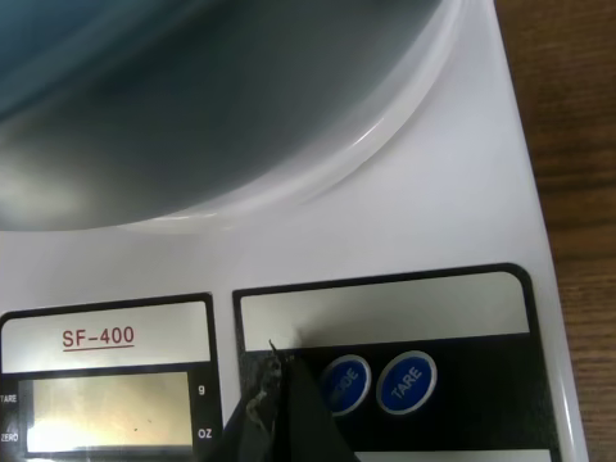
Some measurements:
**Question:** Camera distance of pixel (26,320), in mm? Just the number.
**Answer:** 116

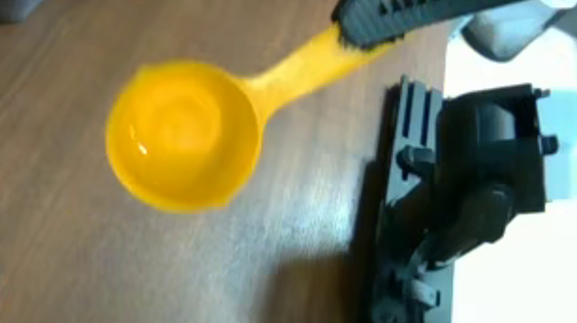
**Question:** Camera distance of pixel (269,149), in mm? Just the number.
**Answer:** 557

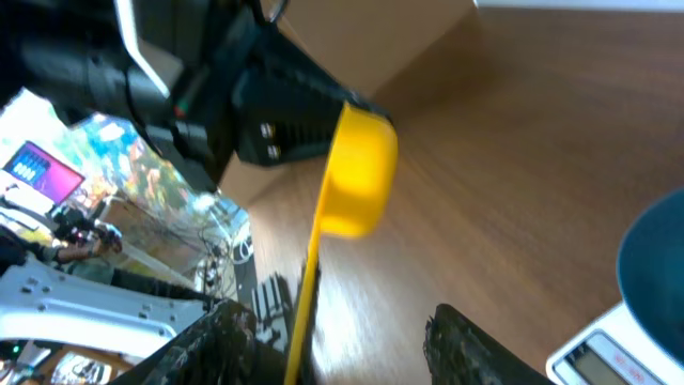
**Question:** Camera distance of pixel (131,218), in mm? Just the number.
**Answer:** 2361

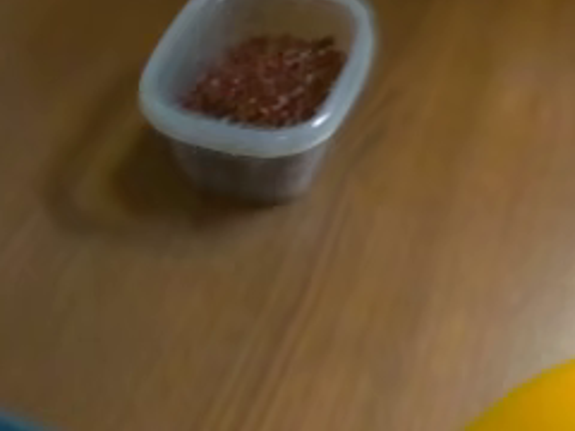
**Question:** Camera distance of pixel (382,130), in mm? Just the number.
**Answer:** 564

